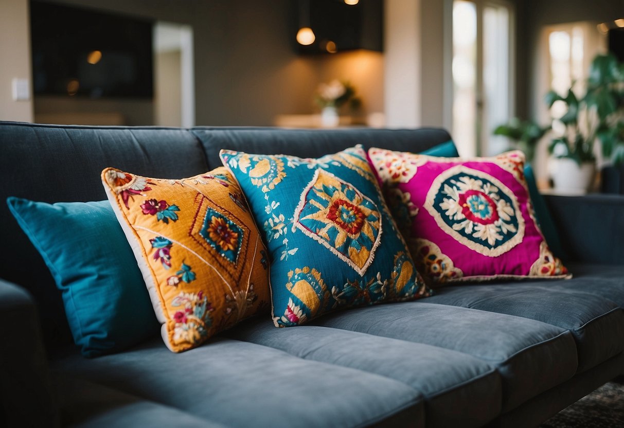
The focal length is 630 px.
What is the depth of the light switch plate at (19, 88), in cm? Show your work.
Edge pixels: (20, 78), (20, 101)
Physical size ≈ 13.1 cm
Size in pixels = 101 − 78 = 23 px
Distance from the camera = focal length × physical size ÷ size in pixels = 630 × 13.1 ÷ 23 = 358.8 cm
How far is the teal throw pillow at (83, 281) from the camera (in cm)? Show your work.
Edge pixels: (56, 202), (127, 348)
Physical size ≈ 30.7 cm
Size in pixels = √((127 − 56)² + (348 − 202)²) = 162 px
Distance from the camera = focal length × physical size ÷ size in pixels = 630 × 30.7 ÷ 162 = 119.4 cm
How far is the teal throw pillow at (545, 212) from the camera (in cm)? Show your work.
Edge pixels: (524, 166), (561, 259)
Physical size ≈ 34.1 cm
Size in pixels = √((561 − 524)² + (259 − 166)²) = 100 px
Distance from the camera = focal length × physical size ÷ size in pixels = 630 × 34.1 ÷ 100 = 214.8 cm
